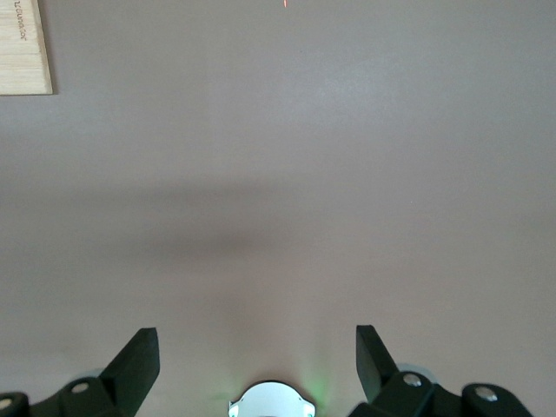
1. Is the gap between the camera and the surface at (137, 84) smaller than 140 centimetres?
yes
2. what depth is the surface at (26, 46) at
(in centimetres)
about 56.5 centimetres
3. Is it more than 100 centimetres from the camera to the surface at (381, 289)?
no
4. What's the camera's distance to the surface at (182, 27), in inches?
about 22.2 inches
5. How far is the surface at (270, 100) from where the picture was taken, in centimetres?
about 59.0 centimetres
